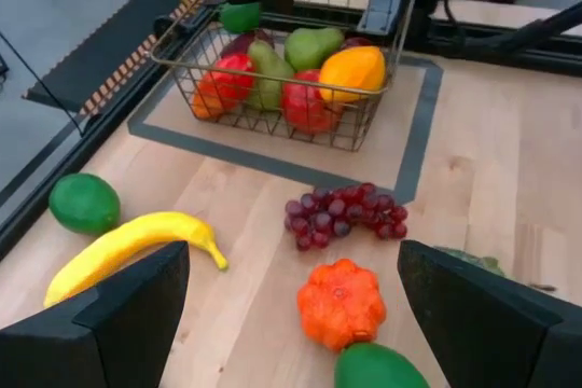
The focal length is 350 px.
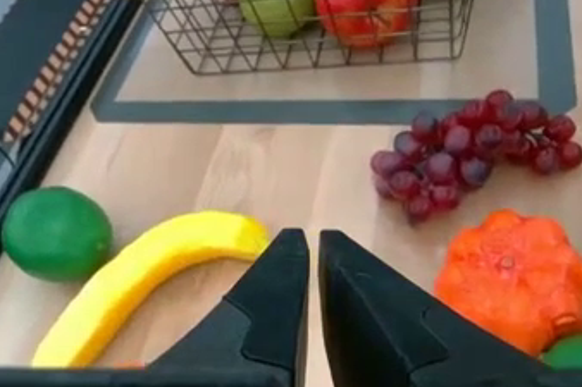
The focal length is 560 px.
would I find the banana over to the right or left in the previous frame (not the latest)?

Left

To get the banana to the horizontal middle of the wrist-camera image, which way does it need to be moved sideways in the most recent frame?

Right

